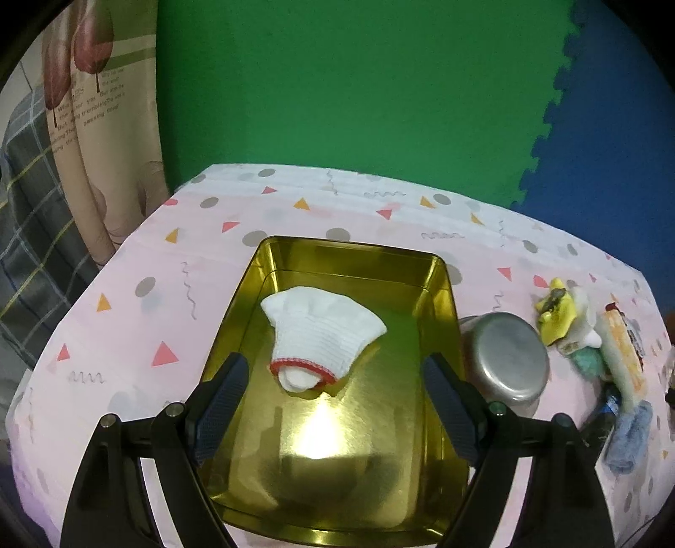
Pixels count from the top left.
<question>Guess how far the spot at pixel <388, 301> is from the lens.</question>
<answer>0.258 meters</answer>
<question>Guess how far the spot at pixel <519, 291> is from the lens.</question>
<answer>0.278 meters</answer>
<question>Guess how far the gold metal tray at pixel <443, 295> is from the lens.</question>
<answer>0.219 meters</answer>
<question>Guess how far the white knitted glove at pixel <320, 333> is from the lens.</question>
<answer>0.193 meters</answer>
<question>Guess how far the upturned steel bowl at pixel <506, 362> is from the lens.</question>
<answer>0.173 meters</answer>
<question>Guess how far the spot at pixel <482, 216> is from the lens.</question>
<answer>0.382 meters</answer>
